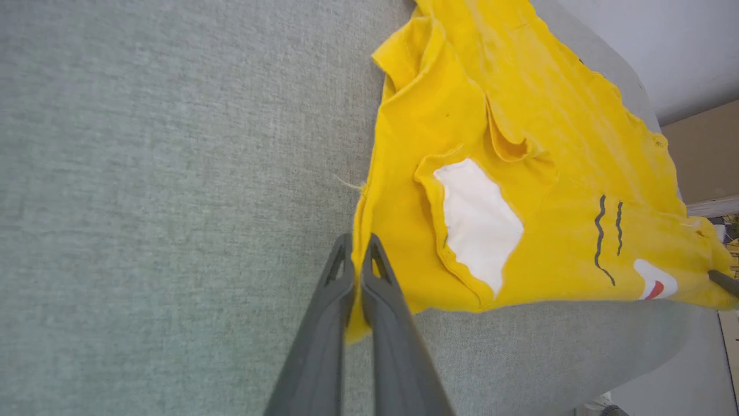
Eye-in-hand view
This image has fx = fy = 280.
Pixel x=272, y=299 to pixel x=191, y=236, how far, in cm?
Somewhere around 3.9 centimeters.
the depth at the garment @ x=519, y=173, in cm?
The depth is 17.9 centimeters.
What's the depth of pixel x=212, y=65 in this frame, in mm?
Around 116 millimeters.
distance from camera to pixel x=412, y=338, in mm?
Close to 62 millimeters.
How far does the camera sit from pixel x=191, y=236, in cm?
Maybe 10.5 centimeters.
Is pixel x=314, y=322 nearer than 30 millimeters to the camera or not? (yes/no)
no
